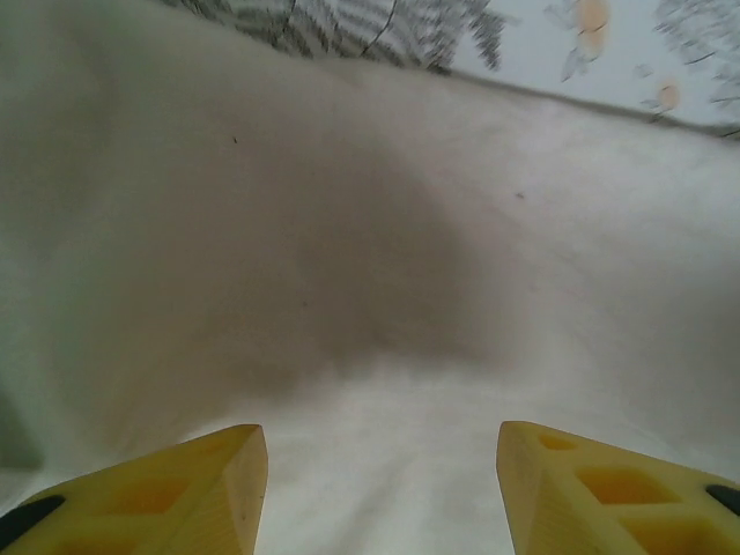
Question: Please report the distance between the lens and the cloth at column 371, row 260.
Answer: It's roughly 124 mm from the lens.

Question: how much do we translate the arm in the plane normal to the approach direction to target the cloth at column 371, row 260
Answer: The offset is 3 mm left and 22 mm up.

